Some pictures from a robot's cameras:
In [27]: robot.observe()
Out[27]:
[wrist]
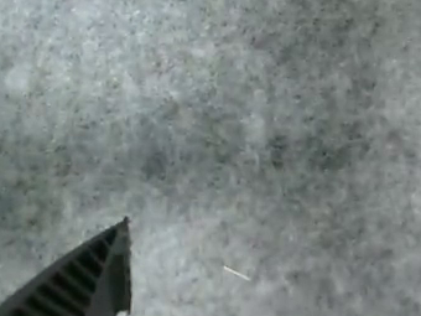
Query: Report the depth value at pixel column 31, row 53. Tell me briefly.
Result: Roughly 0.148 m.
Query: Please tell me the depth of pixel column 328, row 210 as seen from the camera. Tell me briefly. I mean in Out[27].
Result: Maybe 0.167 m.
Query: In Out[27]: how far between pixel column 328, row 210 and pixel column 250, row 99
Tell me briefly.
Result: About 0.039 m.
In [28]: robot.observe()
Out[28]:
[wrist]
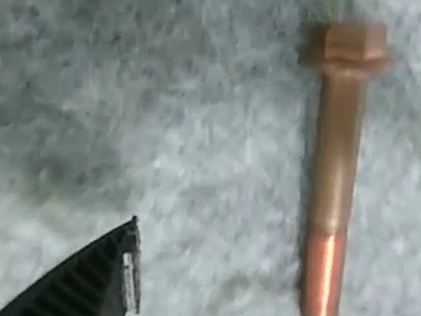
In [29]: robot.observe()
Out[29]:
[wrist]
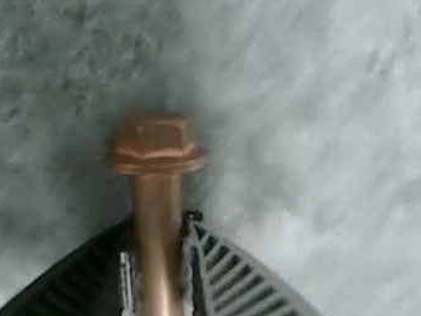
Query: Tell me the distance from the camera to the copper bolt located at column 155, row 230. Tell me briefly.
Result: I'd say 0.104 m.
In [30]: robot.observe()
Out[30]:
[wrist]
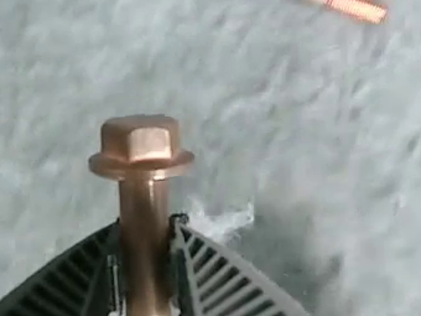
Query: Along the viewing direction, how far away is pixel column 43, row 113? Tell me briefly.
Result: The depth is 0.231 m.
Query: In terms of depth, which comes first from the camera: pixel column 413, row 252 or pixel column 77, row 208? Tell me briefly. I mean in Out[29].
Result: Should be pixel column 77, row 208.
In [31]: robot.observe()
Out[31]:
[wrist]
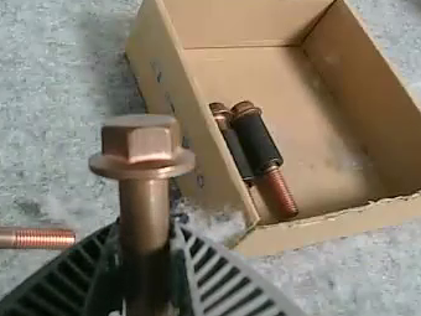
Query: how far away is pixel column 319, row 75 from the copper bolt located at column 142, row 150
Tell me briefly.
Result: Close to 0.325 m.
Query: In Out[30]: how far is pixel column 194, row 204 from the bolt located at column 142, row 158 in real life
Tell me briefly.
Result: Estimated: 0.135 m.
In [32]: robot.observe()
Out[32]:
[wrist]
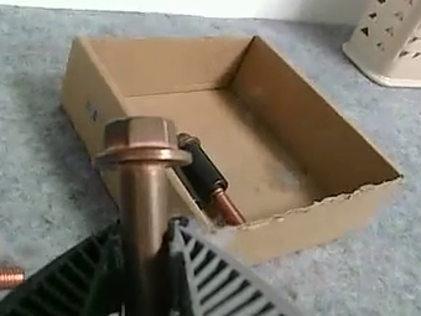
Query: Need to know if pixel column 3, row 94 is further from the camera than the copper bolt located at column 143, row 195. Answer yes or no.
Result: Yes
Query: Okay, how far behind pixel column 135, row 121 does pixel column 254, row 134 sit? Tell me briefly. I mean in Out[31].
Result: 0.216 m more distance.
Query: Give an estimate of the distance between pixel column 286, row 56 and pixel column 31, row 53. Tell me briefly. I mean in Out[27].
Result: Looks like 0.074 m.
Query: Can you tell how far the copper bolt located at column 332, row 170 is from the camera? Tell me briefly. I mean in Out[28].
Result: About 0.131 m.
